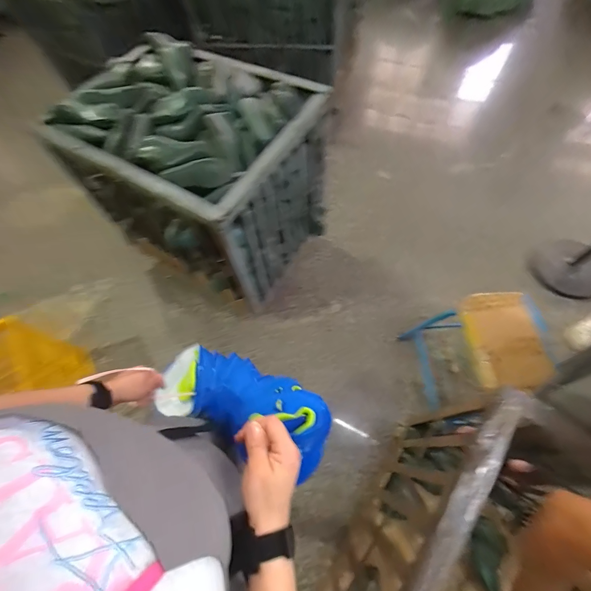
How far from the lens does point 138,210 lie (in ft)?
3.743

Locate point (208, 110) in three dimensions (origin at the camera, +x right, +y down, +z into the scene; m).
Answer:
(-0.261, -0.555, 0.921)

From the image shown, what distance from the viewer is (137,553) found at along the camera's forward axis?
0.624 feet

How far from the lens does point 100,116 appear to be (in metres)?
0.989

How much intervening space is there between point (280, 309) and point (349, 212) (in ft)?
2.174

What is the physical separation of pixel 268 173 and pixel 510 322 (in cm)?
81.3

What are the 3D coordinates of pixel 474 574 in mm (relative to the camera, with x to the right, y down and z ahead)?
(516, 802, 880)

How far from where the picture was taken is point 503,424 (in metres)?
0.516

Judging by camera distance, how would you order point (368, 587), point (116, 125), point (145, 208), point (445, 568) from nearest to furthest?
point (445, 568) < point (368, 587) < point (116, 125) < point (145, 208)

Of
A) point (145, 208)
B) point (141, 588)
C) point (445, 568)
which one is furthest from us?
point (145, 208)

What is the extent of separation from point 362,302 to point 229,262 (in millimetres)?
723

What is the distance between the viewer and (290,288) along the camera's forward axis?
1.481 meters

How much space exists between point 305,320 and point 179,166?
888 mm

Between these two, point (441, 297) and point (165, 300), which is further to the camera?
point (165, 300)

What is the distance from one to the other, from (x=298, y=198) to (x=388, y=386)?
879 mm

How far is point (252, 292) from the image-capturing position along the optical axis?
1.221 meters

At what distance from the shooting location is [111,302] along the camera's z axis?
1.676 meters

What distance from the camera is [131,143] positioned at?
0.859 m

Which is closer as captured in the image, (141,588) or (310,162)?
(141,588)

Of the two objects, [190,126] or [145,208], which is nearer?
[190,126]

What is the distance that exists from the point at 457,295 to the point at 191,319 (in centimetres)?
126.9

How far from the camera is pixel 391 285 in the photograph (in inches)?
58.07

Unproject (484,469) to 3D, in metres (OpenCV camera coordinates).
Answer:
(0.302, 0.278, 0.489)
